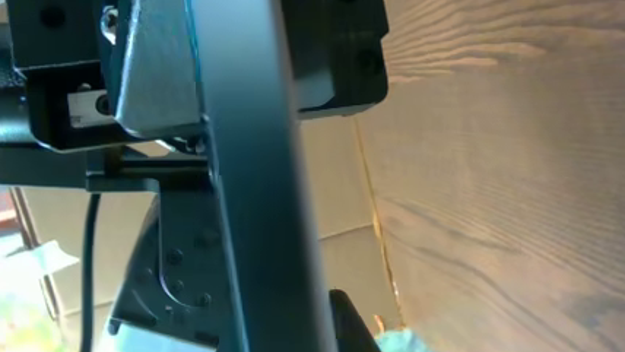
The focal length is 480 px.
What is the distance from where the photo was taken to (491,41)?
1.352ft

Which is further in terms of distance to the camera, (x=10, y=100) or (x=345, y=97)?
(x=10, y=100)

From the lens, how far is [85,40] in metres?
0.11

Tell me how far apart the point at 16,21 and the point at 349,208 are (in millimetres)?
798

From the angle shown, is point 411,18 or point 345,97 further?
point 411,18

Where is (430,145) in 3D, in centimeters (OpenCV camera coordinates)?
(14.2, -3.8, 58.8)

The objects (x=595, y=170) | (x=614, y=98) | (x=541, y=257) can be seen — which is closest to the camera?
(x=614, y=98)

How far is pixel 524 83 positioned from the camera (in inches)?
15.21

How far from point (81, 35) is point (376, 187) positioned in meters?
0.75

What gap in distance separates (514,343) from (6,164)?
0.51m

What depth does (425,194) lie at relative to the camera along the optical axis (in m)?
0.64

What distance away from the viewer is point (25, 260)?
749mm

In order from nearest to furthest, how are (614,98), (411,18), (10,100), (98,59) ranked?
(98,59) → (10,100) → (614,98) → (411,18)

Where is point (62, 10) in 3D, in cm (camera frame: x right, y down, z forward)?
(-6.3, -4.1, 11.3)

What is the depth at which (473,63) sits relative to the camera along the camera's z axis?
1.470ft

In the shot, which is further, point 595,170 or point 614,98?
point 595,170

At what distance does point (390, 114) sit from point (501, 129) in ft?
0.84

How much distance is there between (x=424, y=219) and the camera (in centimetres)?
66.9

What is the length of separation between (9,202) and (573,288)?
2.565 ft

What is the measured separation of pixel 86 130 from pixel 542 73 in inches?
13.51

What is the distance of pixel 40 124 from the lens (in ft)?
0.39

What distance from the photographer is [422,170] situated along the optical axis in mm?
627

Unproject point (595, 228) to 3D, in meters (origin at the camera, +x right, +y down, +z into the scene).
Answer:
(0.206, 0.038, 0.359)
